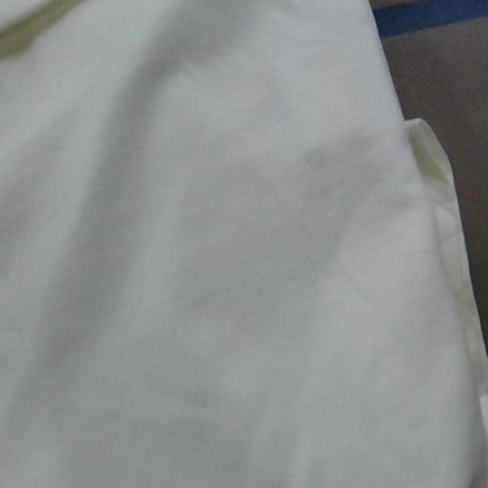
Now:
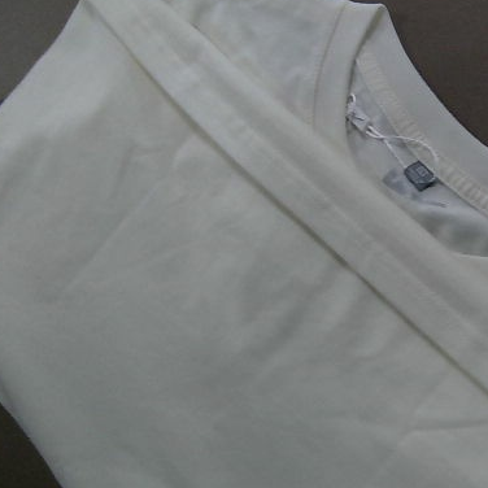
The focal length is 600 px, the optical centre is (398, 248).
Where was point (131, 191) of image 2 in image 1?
out of view
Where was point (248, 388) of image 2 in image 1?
out of view
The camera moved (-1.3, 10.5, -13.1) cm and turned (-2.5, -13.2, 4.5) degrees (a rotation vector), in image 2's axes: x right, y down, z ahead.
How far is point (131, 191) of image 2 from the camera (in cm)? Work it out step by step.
Same point in image 1: out of view, so can't triangulate
Estimated depth ~ 36.9 cm
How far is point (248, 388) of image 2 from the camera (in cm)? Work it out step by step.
Same point in image 1: out of view, so can't triangulate
Estimated depth ~ 33.1 cm
